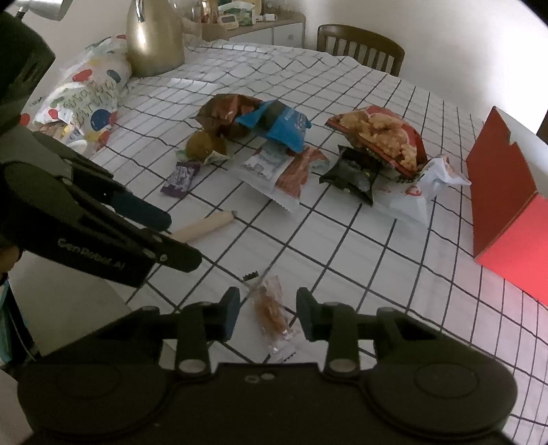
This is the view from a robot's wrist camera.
**Question:** distance camera pixel (169,35)
**Answer:** Approx. 44.6 cm

**Question:** depth of pixel (202,148)
**Answer:** Approx. 26.3 cm

**Question:** Order pixel (218,276) and pixel (263,88) by distance to the camera: which is closest?
**Answer:** Pixel (218,276)

**Question:** Taking depth into account, what's the distance between pixel (263,88) and pixel (169,35)?
**Answer:** Approx. 32.5 cm

**Question:** Depth ordering question: pixel (201,140) in front of pixel (356,248) relative to the camera? Return a boolean.
**Answer:** False

**Question:** Camera-to-pixel (469,318) range?
**Answer:** Approx. 17.1 cm

**Question:** Q: distance between pixel (469,318) and pixel (202,148)?
**Answer:** Approx. 32.2 cm

